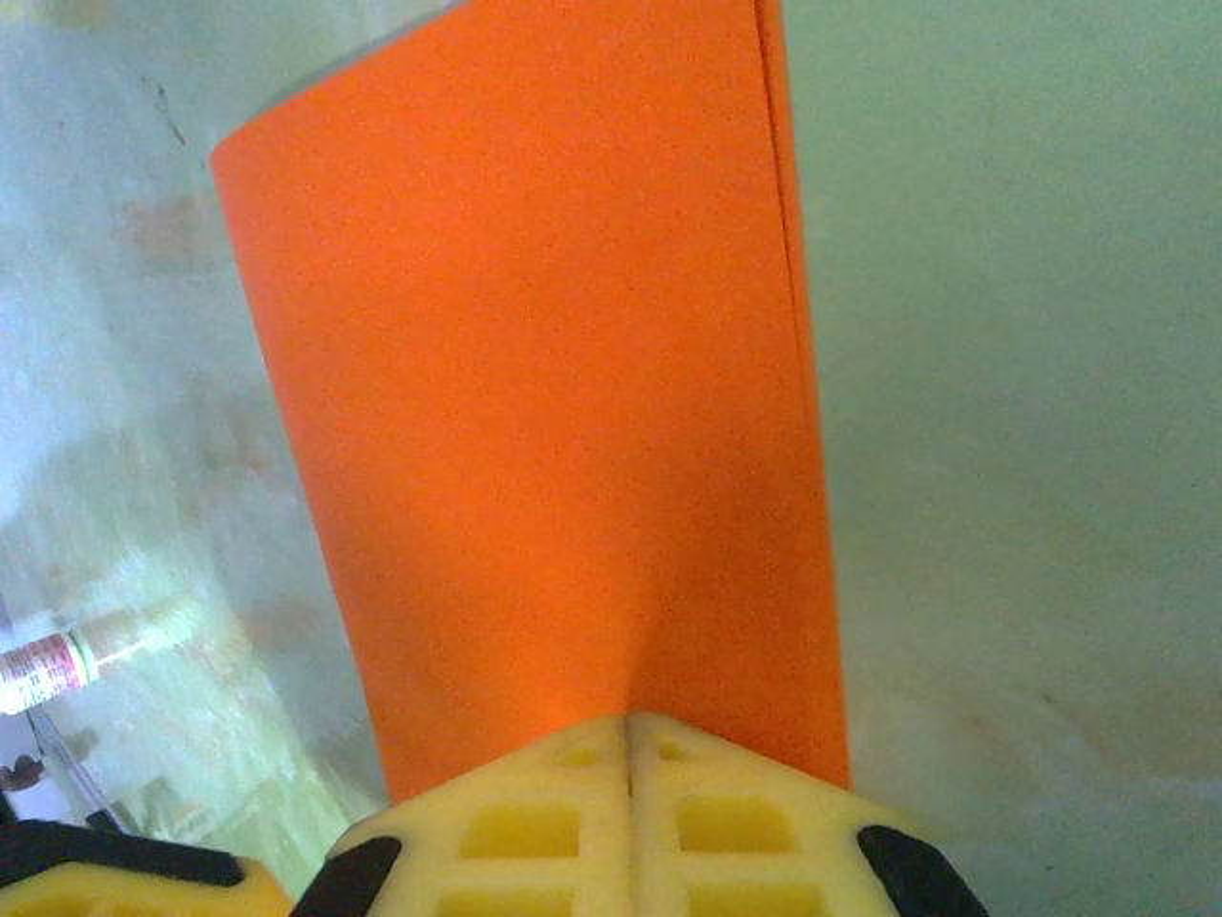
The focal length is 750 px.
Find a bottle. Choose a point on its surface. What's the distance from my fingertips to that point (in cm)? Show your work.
Where the fingertips would meet: at (630, 751), depth ≈ 9.3 cm
Bottle: at (58, 663), depth ≈ 35.6 cm
Forward = object depth − fingertip depth = 35.6 − 9.3 = 26.3 cm
Right of the fingertips ≈ -27.2 cm
Down from the fingertips ≈ 6.2 cm
Distance = √(forward² + right² + down²) = √(26.3² + (-27.2)² + 6.2²) = 38.3 cm
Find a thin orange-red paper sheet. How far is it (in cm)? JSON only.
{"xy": [516, 234], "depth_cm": 8.4}
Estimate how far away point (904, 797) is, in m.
0.071
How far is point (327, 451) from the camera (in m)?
0.129
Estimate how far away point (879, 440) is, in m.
0.063
